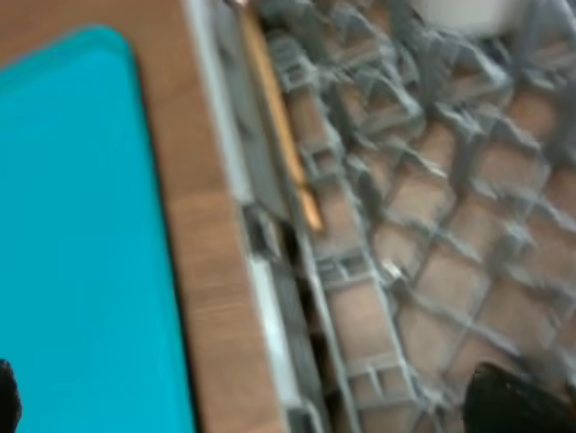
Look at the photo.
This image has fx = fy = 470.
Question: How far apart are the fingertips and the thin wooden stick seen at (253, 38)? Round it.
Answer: Approximately 12 in

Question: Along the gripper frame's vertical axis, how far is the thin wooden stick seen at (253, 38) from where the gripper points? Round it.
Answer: Up: 2 in

